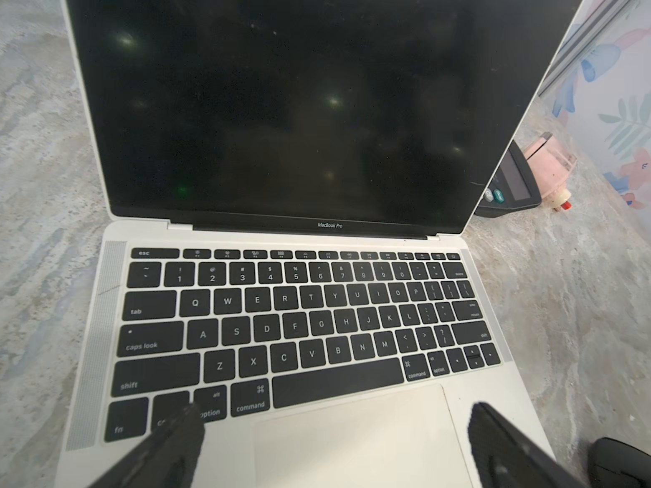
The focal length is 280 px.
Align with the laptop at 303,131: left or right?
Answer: left
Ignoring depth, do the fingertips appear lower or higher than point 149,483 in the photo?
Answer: higher
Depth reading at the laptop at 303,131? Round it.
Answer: 0.18 m
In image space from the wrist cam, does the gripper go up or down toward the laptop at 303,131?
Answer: up
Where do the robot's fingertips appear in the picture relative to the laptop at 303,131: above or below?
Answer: below
